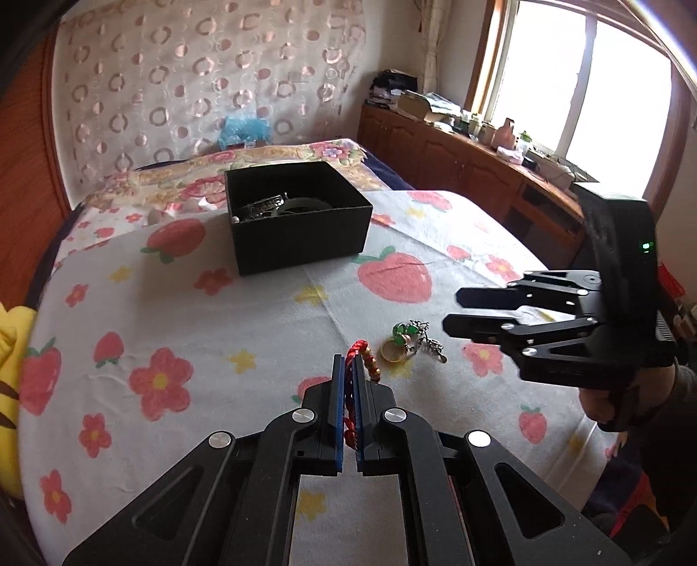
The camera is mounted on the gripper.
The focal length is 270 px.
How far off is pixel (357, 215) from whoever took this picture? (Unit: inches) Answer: 9.3 inches
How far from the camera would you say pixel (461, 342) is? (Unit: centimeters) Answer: 21.6 centimeters
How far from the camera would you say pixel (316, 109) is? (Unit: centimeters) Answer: 170.8 centimeters
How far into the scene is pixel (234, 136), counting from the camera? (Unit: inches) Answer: 61.1 inches
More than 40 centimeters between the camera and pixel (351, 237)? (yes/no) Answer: no
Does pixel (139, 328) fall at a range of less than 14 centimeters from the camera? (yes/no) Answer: no
